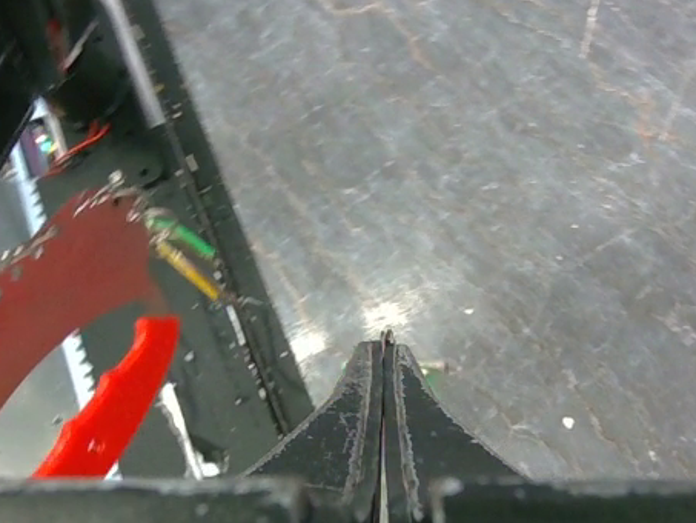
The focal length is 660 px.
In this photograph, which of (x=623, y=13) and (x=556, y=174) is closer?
(x=556, y=174)

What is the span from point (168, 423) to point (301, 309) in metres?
0.12

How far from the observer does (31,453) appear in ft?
1.58

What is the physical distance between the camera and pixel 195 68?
56.3 cm

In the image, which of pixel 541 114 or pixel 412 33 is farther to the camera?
pixel 412 33

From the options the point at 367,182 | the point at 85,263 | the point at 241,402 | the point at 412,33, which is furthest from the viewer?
the point at 412,33

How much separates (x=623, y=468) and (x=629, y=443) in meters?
0.02

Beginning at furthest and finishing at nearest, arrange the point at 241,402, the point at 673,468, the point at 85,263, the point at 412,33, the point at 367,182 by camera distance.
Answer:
the point at 412,33 → the point at 367,182 → the point at 241,402 → the point at 673,468 → the point at 85,263

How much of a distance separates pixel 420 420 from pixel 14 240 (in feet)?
1.72

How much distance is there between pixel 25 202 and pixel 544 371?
16.69 inches

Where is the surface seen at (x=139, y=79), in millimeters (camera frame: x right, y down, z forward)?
(-174, -152, 571)

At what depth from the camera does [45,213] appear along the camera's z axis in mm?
541

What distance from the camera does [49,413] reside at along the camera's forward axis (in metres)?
0.49

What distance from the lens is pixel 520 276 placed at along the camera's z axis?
45.6cm

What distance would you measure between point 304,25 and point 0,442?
1.297 ft

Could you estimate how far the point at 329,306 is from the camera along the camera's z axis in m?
0.48

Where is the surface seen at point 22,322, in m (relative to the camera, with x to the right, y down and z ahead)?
(-0.104, 0.020, 0.219)

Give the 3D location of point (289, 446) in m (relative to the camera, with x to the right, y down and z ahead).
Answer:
(-0.008, 0.025, 0.089)

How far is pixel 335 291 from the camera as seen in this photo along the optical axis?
479 mm

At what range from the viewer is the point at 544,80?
49.9 cm

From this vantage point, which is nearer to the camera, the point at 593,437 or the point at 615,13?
the point at 593,437

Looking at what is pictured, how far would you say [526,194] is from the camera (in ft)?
1.55

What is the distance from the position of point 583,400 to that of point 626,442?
3.7 centimetres
